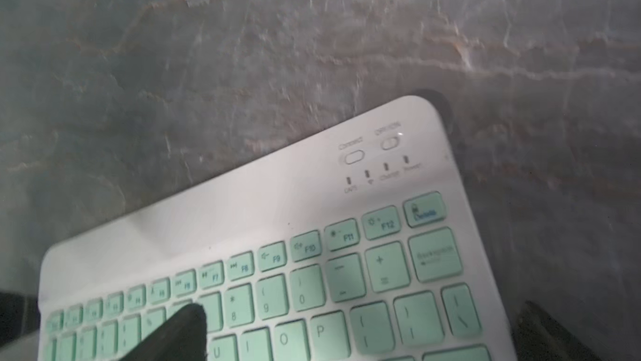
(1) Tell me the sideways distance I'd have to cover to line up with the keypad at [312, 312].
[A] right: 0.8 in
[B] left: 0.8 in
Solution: [B]
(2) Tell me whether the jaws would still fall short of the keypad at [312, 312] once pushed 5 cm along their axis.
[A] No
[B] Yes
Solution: [A]
